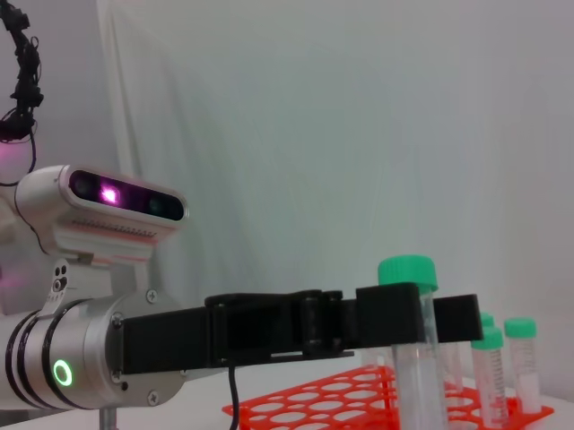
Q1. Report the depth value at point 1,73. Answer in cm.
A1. 138.8

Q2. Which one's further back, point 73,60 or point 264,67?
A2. point 73,60

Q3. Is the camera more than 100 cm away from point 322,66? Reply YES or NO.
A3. NO.

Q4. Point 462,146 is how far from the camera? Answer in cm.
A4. 63.1

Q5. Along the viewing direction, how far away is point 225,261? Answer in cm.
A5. 113.7

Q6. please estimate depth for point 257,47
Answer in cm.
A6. 93.3

